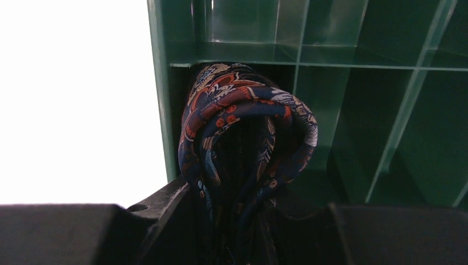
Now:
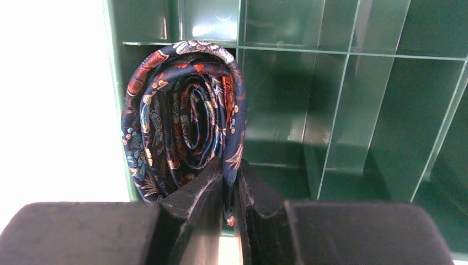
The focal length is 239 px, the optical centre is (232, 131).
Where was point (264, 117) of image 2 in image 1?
hidden
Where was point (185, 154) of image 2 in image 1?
moved
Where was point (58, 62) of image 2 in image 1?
[34, 43]
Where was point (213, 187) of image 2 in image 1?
on the gripper
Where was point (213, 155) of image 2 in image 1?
moved
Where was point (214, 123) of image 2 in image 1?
moved
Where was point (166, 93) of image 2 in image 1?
moved
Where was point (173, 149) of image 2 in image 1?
moved
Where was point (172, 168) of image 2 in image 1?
moved
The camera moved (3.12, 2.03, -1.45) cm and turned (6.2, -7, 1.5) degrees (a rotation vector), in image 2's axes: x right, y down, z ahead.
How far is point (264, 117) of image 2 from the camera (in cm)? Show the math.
In image 1: hidden, so can't triangulate
Estimated depth ~ 20.9 cm
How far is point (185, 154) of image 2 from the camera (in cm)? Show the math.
In image 1: it moved, so can't triangulate
Estimated depth ~ 15.1 cm
